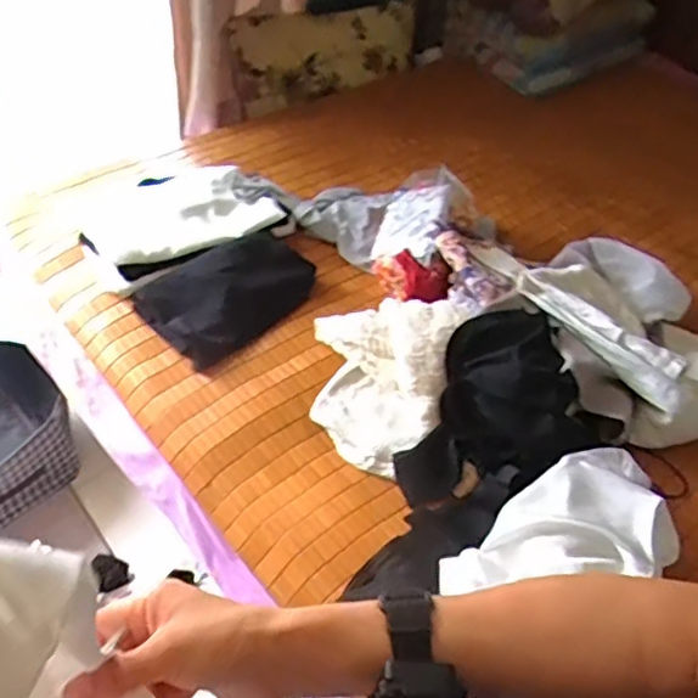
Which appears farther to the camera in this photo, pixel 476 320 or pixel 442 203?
pixel 442 203

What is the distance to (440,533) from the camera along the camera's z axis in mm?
1043

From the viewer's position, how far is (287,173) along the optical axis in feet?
5.657

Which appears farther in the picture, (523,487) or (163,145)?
(163,145)

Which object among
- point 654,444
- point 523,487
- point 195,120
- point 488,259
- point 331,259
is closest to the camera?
point 523,487

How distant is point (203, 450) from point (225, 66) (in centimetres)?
124.6

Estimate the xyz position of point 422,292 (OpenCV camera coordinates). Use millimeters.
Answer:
(143, -110, 1391)

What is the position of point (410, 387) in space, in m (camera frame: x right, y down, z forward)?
(0.104, 0.065, 1.216)

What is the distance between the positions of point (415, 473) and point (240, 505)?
10.89 inches

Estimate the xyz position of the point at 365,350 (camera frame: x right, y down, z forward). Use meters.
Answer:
(0.029, 0.003, 1.273)

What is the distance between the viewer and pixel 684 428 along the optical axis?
3.908 ft

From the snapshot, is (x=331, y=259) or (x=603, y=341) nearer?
(x=603, y=341)

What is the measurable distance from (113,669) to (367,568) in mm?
688

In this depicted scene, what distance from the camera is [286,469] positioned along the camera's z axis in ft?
3.779

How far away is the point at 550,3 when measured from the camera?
2.167 m

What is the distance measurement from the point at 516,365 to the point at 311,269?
0.466 metres

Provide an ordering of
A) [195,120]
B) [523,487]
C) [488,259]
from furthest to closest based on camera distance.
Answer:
1. [195,120]
2. [488,259]
3. [523,487]

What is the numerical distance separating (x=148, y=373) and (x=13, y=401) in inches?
23.79

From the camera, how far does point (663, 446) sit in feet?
3.955

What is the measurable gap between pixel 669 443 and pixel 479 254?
0.466 m

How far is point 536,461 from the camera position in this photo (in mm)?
1113

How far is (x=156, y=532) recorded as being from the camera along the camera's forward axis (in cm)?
155.1

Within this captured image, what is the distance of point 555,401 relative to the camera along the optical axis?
45.80 inches
